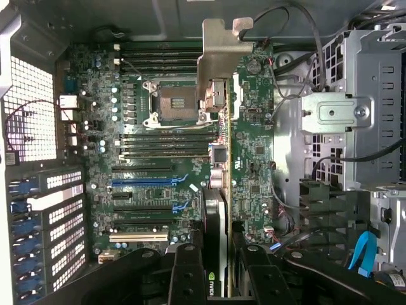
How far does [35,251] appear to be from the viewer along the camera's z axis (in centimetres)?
26.6

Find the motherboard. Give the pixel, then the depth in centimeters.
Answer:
(153, 127), 37.0 centimeters

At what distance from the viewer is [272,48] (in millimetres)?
372

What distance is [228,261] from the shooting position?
0.132m

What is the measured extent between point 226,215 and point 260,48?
309mm

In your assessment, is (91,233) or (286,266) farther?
(91,233)

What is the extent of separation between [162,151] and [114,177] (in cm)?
8.3

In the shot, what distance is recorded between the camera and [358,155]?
30.2 centimetres

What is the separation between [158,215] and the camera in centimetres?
37.7

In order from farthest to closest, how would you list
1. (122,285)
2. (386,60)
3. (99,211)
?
(99,211) > (386,60) > (122,285)

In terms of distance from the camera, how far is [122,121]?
37.0 centimetres

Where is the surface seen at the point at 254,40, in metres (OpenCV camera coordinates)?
(0.077, -0.170, 0.367)

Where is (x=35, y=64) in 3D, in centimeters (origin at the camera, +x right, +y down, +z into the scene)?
(-20.0, -10.9, 29.6)

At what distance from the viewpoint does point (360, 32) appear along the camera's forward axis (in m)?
0.298

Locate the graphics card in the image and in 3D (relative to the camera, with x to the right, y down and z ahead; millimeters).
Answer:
[216, 219], at (7, 34, 135)

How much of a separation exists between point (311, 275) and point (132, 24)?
1.134ft

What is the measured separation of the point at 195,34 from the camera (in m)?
0.350

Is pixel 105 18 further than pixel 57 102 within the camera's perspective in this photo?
No

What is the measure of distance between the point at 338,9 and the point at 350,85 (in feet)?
0.298
